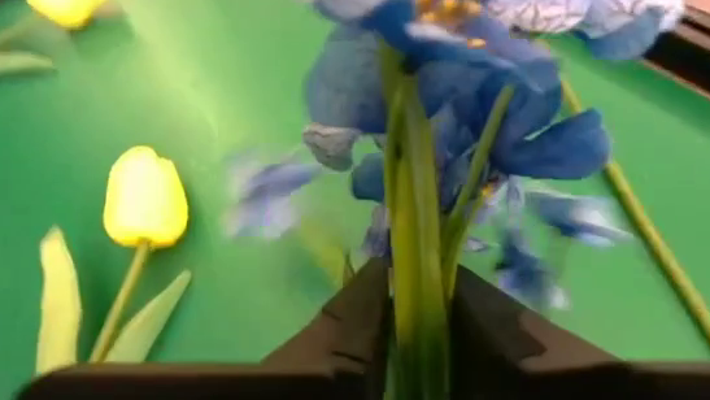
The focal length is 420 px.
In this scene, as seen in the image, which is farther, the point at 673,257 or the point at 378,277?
the point at 673,257

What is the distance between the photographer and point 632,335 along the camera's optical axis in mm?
153

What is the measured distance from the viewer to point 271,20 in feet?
0.90

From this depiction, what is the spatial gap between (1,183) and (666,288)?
327 mm

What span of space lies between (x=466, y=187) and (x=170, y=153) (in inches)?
7.16

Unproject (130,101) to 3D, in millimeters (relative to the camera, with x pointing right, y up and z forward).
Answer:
(-134, 59, 253)

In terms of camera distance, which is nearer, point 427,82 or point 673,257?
point 427,82

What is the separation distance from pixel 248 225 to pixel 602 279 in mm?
154

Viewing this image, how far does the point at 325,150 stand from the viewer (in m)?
0.11

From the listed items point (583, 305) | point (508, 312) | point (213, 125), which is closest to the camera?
point (508, 312)

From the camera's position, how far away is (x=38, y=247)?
207 mm

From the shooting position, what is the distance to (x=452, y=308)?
84 mm

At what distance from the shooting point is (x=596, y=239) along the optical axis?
0.17 metres

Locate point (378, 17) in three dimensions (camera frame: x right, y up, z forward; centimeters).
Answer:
(0.5, 3.8, 8.8)

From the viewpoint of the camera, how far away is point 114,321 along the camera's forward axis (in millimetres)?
179

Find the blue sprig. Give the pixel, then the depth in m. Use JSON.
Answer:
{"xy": [469, 82], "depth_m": 0.092}

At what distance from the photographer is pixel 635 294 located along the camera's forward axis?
160 mm

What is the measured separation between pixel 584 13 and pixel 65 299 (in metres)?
0.22
